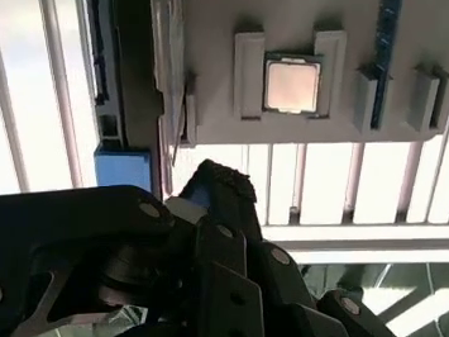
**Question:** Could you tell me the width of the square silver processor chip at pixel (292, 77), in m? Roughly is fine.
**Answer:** about 0.03 meters

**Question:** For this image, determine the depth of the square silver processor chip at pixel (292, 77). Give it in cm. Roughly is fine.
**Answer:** about 31 centimeters

